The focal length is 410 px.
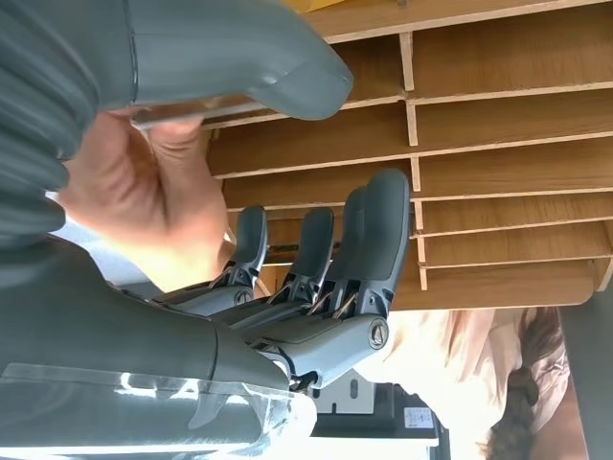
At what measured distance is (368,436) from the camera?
0.989 m

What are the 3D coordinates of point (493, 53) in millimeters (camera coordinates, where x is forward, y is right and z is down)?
(153, 72, -68)

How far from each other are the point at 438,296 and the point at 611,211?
0.329ft

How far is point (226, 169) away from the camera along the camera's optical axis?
0.198m

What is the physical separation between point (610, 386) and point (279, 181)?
0.649 feet

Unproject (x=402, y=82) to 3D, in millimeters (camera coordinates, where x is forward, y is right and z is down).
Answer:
(158, 38, -57)

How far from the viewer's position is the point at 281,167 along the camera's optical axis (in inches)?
7.48

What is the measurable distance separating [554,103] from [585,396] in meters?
0.147

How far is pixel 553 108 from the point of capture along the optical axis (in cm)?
16.1

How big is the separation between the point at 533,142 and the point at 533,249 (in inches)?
2.93

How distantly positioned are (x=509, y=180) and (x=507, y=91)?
0.161ft

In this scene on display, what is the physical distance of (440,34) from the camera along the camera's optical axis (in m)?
0.163

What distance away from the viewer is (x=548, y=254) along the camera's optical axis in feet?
0.683

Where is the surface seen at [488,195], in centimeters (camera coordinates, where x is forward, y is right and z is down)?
(18.2, 8.4, -1.6)

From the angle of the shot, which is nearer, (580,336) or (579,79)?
(579,79)

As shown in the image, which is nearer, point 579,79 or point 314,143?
point 579,79

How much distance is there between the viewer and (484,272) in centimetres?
23.8

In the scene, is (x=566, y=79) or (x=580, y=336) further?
(x=580, y=336)

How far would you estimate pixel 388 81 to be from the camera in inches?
6.30

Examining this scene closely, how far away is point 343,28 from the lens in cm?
14.5

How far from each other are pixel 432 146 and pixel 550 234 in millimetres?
95
